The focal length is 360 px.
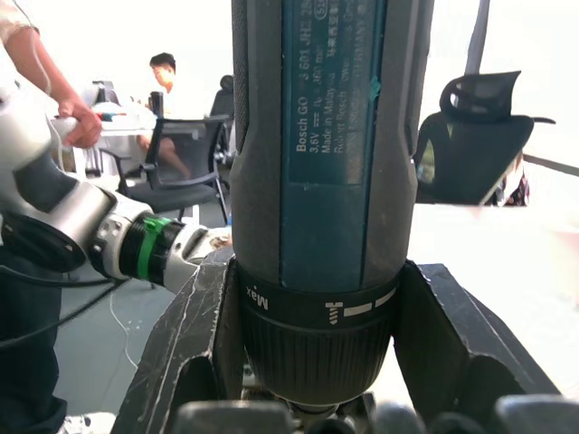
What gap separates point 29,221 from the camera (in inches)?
10.48

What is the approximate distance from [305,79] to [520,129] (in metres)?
1.19

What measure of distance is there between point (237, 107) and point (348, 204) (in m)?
0.03

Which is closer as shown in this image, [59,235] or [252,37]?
[252,37]

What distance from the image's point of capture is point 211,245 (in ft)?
0.96

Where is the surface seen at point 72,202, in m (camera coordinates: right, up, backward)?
(-0.175, 0.008, -0.280)

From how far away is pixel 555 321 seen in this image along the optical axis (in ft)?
1.19

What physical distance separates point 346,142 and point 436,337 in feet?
0.13

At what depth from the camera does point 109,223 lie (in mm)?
286

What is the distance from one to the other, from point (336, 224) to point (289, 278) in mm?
14

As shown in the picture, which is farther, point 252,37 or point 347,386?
point 347,386

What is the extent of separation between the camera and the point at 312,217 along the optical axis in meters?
0.07

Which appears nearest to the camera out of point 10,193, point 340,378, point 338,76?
point 338,76

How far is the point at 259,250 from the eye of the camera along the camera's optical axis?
0.231 feet

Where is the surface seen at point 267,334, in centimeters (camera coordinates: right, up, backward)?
(-0.5, -2.7, -7.8)

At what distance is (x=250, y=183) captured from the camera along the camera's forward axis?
0.07 m

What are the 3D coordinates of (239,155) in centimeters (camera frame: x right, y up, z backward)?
(-1.0, 1.1, -6.9)

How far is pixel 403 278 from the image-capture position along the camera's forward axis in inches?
3.16

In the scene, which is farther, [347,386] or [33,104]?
[33,104]

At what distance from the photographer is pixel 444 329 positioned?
63 millimetres

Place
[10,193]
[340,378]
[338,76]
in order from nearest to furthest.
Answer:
1. [338,76]
2. [340,378]
3. [10,193]

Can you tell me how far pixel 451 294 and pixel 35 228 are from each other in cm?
30.2

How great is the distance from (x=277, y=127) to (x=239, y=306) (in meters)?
0.04
